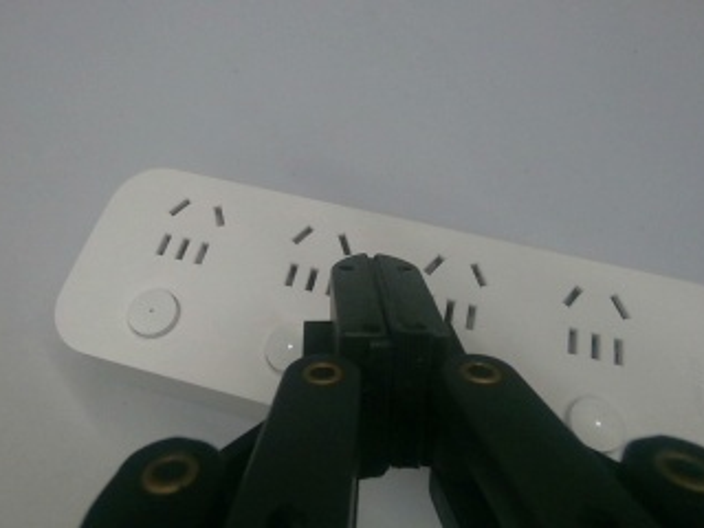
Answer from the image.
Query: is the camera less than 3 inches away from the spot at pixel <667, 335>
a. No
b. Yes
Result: a.
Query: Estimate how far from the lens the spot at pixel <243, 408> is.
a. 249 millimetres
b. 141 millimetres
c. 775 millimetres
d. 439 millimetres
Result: b.
